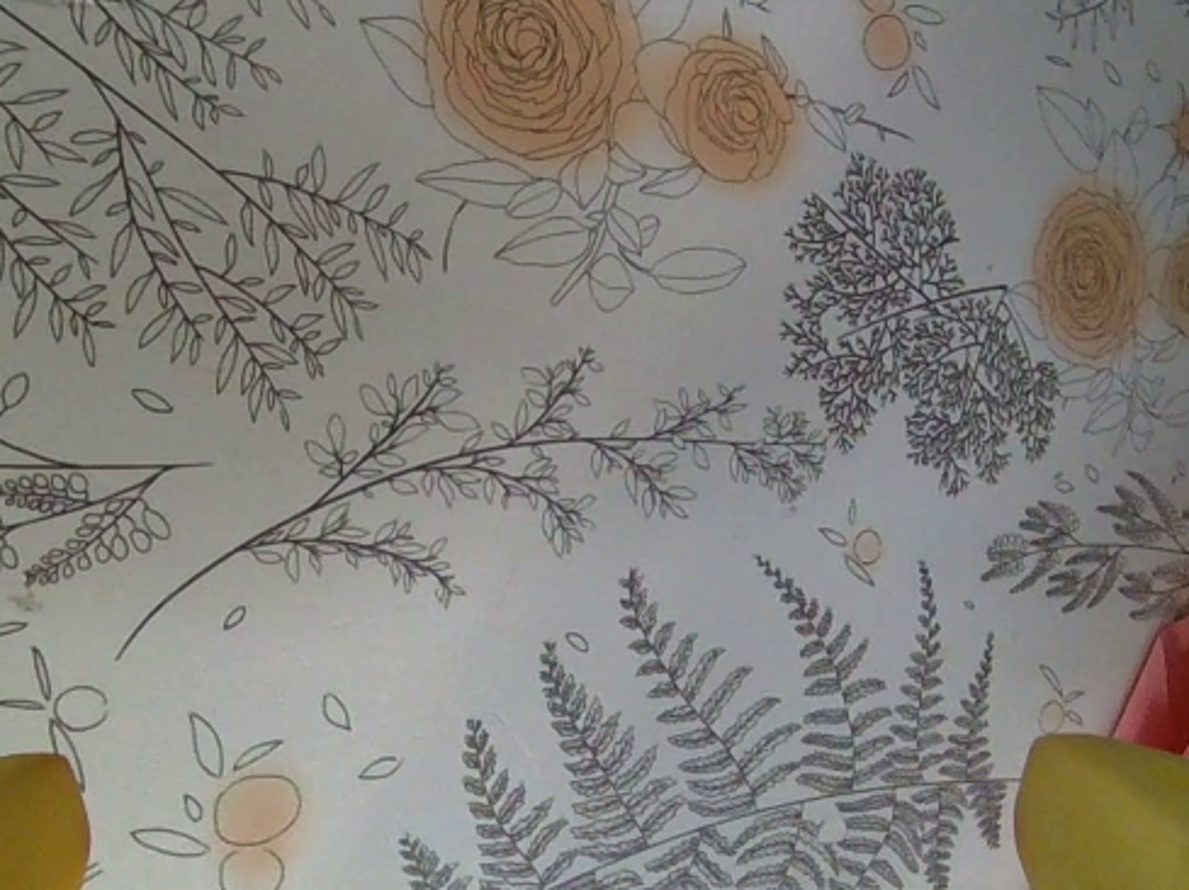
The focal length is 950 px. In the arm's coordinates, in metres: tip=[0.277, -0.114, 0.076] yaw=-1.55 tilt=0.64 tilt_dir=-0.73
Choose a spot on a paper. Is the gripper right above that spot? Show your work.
Paper: at (336, 305)
Spot straight below the gripper: (370, 666)
Gap right in the picture ≈ -0.005 m
Gap up in the picture ≈ 0.056 m
Picture right, in the arm's axes = (cos(yaw), sin(yaw)) = (cos(-1.55), sin(-1.55)) = (0.021, -1.000)
Picture up, in the arm's axes = (-sin(yaw), cos(yaw)) = (1.000, 0.021)
Move = gap right * picture right + gap up * picture up = -0.005 * (0.021, -1.000) + 0.056 * (1.000, 0.021) = (0.056, 0.006) m
Goal = tip + move = (0.277, -0.114) + (0.056, 0.006) = (0.333, -0.108) m
Length of the move = sqrt(0.056^2 + 0.006^2) = 0.056 m
Lined up (within 0.02 m)? 0.056 >= 0.02, so no
